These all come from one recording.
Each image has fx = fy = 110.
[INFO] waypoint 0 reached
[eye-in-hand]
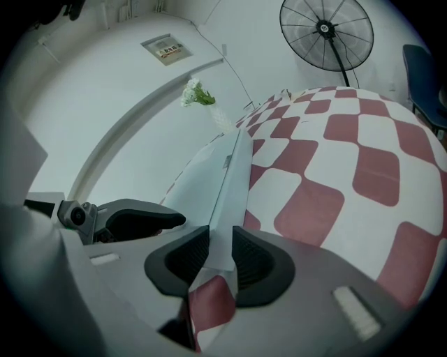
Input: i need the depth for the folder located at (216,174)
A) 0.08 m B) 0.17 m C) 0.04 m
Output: B
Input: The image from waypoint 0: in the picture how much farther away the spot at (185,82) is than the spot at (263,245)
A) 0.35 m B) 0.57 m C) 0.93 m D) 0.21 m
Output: C
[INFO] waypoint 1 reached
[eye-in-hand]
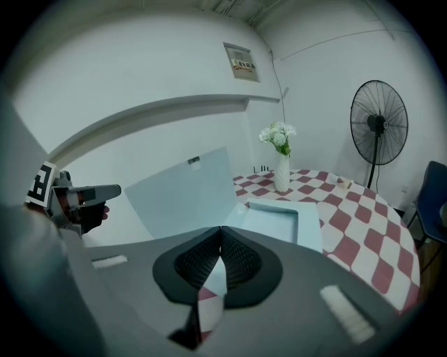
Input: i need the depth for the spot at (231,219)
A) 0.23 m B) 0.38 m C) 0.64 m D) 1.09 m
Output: B
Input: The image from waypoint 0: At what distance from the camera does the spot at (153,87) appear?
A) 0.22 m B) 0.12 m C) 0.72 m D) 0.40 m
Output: C
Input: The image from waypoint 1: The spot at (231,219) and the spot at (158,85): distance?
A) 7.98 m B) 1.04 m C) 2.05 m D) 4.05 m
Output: B
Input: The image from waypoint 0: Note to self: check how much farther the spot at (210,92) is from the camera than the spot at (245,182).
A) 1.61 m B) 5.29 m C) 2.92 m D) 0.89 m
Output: D
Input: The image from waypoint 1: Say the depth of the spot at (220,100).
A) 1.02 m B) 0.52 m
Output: A
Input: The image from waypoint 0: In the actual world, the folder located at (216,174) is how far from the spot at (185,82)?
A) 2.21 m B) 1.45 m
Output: B
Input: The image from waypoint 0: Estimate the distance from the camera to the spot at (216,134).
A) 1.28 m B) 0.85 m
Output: A
